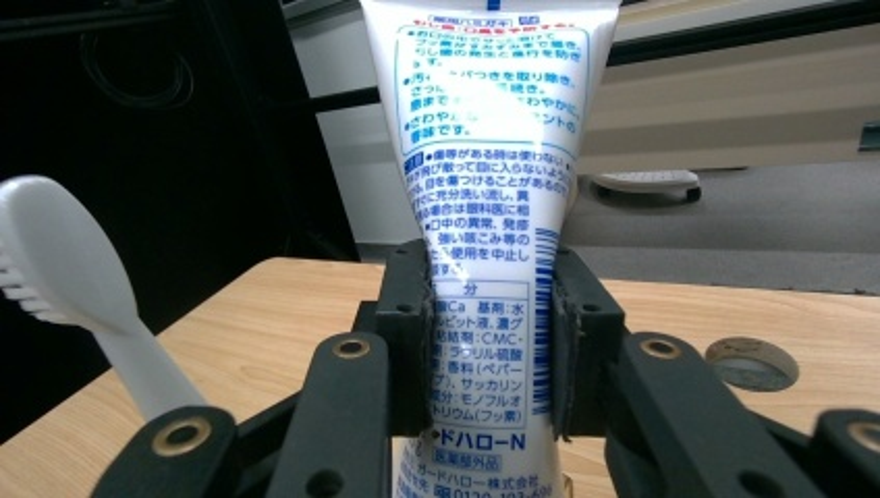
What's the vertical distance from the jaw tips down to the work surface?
179 millimetres
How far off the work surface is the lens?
237 millimetres
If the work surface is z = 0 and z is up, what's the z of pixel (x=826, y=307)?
0 millimetres
